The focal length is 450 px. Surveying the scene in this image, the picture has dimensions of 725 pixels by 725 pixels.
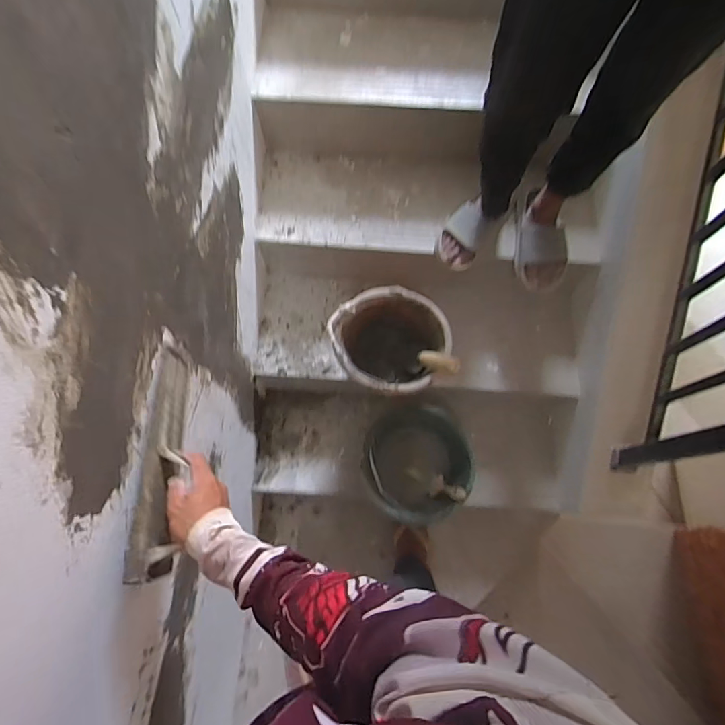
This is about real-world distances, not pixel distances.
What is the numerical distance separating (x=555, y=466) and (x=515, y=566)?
389 mm

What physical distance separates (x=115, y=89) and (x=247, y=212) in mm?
543

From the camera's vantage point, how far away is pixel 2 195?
1.102 feet

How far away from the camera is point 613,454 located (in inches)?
41.94

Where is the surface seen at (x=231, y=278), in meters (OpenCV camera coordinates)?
(-0.268, -0.175, 0.912)

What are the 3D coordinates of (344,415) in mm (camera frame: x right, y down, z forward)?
(-51, 147, 1292)

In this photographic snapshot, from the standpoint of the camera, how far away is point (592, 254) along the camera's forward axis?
109.5 centimetres

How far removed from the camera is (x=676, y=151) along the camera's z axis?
0.858 meters

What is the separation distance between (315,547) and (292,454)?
316 mm

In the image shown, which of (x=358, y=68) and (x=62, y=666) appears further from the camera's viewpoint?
(x=358, y=68)

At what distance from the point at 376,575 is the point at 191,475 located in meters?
0.996

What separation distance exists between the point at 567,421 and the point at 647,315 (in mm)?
329

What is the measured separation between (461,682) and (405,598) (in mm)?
151

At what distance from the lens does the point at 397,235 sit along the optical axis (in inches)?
42.69

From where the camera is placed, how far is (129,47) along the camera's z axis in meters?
0.484

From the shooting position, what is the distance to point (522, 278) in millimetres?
1053

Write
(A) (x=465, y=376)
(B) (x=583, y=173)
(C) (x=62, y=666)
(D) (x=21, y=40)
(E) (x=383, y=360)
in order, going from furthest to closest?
(A) (x=465, y=376)
(E) (x=383, y=360)
(B) (x=583, y=173)
(C) (x=62, y=666)
(D) (x=21, y=40)

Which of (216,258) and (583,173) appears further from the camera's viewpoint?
(583,173)

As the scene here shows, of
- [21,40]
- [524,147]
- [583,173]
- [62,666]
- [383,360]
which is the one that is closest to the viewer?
[21,40]

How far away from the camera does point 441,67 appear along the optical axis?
996mm

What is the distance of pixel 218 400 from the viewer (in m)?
0.904

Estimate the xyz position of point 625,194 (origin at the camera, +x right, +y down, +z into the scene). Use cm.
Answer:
(58.5, -37.9, 99.4)

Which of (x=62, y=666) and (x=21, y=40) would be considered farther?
(x=62, y=666)
